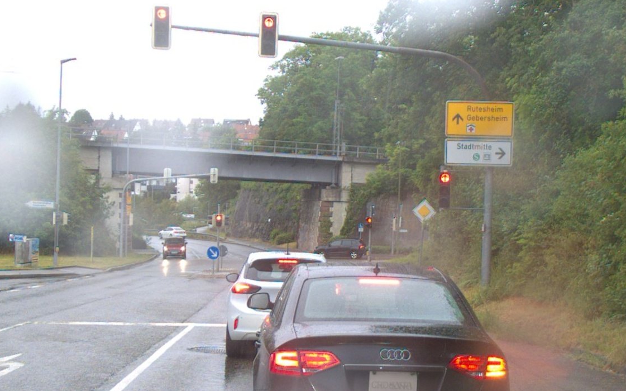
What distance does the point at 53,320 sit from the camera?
17.9m

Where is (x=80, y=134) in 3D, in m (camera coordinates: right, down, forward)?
(-19.41, -4.85, 75.39)

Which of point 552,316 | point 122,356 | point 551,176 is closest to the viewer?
point 122,356

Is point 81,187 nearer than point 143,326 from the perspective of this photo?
No

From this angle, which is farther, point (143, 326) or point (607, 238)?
point (143, 326)

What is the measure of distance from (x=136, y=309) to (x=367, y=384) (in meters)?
16.6

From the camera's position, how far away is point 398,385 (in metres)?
5.47

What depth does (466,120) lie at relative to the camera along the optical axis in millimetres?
21388

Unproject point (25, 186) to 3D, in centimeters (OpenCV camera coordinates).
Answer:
(-2036, -59, 6392)

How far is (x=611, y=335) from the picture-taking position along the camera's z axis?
13.1 m

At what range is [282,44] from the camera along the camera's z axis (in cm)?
2102

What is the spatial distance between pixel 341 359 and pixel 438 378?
1.98ft

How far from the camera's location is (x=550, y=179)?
63.4ft

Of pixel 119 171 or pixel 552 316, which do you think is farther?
pixel 119 171

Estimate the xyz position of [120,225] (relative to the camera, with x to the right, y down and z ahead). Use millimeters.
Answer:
(-16328, 2432, 76573)

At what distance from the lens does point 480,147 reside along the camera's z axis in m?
21.4

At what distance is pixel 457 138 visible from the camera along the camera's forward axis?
2138 cm

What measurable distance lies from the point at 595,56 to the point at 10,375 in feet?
54.7

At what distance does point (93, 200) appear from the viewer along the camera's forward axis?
66.5 metres

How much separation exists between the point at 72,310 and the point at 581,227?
11311 millimetres

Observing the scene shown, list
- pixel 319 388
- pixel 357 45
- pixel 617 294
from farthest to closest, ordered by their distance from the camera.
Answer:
pixel 357 45, pixel 617 294, pixel 319 388

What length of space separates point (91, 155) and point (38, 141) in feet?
35.7

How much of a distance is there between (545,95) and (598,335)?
11.5m
